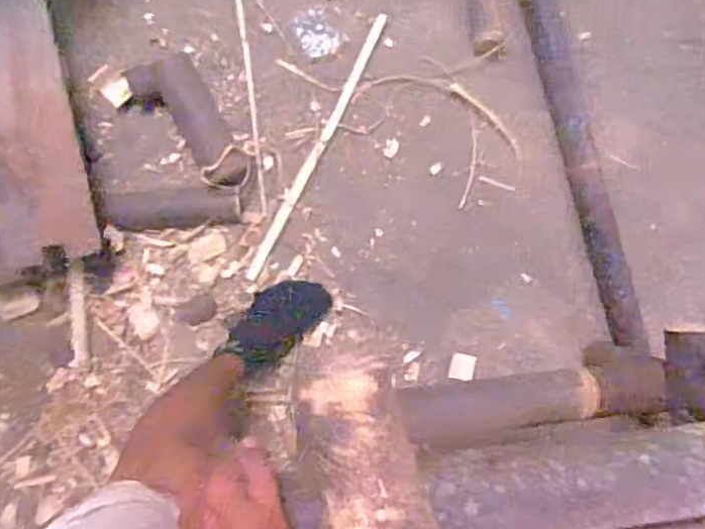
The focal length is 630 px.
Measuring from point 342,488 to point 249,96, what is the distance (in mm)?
828

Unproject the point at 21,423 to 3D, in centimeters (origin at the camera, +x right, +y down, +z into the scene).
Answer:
(-54.1, 26.0, 113.1)

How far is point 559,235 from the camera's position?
3.925ft

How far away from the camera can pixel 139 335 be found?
112.6 cm

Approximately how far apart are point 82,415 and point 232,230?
393 mm

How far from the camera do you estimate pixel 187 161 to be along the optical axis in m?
1.138

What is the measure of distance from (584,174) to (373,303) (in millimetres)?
467

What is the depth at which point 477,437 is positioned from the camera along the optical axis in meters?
1.147

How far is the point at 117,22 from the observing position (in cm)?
110.6

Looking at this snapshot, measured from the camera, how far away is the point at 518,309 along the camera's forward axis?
47.25 inches

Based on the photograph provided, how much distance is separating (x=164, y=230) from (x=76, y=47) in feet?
1.101

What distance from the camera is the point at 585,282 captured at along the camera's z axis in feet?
3.956

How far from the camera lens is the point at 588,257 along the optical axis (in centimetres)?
119.8

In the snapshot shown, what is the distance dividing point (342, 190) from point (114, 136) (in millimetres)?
397

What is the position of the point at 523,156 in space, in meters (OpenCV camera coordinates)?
(0.335, -0.210, 1.179)

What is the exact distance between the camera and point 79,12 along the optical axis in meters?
1.082

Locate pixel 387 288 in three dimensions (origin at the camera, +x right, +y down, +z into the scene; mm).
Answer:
(70, 41, 1172)

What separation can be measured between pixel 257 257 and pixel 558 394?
59.6 cm
